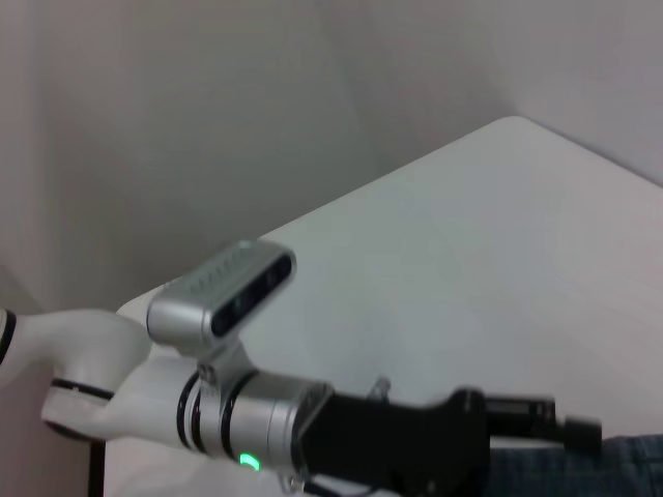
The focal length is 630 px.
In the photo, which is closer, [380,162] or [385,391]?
[385,391]

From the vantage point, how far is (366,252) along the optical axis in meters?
0.71

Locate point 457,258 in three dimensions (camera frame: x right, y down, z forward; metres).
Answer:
(0.120, 0.008, 0.636)

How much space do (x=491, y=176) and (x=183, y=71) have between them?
0.68m

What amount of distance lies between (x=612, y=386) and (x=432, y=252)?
0.25 meters

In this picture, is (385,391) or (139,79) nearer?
(385,391)

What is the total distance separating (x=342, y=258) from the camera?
71.3 centimetres

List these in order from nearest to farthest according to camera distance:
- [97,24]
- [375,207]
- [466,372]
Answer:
1. [466,372]
2. [375,207]
3. [97,24]

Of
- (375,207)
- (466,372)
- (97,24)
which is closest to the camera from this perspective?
(466,372)

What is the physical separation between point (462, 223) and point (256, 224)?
0.80 metres

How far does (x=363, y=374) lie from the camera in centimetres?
55.6

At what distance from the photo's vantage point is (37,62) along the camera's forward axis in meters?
1.06

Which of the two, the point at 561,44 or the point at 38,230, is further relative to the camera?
the point at 38,230

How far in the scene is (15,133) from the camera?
3.567 ft

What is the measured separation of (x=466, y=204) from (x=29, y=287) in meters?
0.82

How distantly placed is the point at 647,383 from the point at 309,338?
304 mm

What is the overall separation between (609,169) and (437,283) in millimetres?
222

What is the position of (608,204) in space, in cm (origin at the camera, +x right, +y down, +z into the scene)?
(26.2, -4.4, 61.5)

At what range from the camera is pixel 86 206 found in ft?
4.12

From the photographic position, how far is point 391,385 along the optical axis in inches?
21.03

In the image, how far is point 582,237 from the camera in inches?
23.33

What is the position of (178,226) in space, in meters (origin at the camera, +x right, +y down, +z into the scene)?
(-0.345, -0.051, 1.355)

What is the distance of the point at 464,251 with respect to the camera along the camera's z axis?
2.109 ft
